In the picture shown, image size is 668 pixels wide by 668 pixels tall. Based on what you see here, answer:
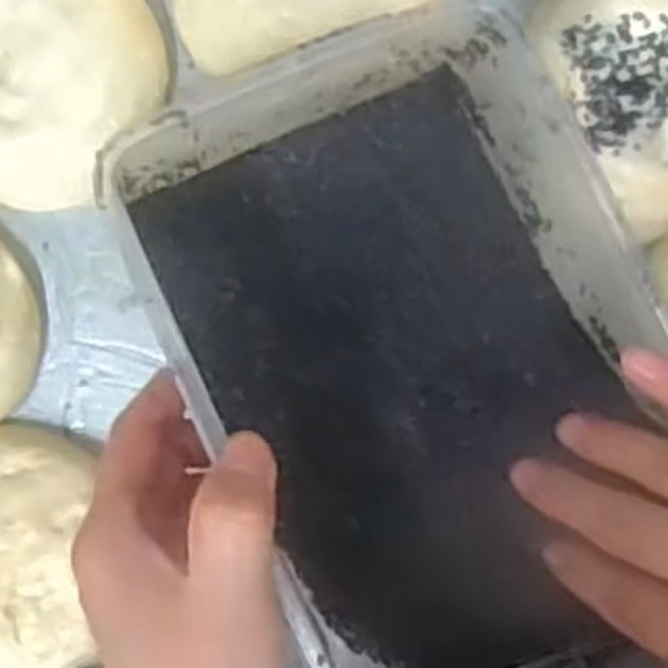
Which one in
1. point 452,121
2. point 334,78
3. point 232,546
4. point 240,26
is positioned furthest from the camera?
point 240,26

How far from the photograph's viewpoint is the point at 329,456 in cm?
38.1

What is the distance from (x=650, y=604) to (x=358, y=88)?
0.180 meters

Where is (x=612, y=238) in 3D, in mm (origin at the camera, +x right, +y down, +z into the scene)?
(83, -29, 353)

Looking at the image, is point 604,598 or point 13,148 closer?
point 604,598

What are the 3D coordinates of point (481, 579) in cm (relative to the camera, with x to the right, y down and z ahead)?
(4.8, 7.9, 38.8)

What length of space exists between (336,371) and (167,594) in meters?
0.100

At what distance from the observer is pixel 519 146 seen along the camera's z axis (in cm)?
37.4

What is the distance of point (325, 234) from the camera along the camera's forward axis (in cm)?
38.1

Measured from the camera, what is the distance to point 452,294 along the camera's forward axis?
38.7cm

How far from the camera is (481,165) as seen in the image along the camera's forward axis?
39.0 centimetres

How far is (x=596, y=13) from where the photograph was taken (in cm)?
42.1

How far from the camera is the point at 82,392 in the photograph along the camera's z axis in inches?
19.50

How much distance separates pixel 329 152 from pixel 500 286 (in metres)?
0.071

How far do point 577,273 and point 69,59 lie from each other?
216mm

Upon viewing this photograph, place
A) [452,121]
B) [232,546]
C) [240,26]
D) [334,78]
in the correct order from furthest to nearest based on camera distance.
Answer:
[240,26] > [452,121] > [334,78] > [232,546]

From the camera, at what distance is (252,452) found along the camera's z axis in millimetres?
312

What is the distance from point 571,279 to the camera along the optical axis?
0.377m

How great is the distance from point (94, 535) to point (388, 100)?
0.172 m

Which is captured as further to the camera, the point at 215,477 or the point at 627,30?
the point at 627,30

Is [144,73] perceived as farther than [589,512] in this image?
Yes

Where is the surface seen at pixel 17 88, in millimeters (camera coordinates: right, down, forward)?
(-126, -98, 458)

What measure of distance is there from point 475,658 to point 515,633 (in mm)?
15
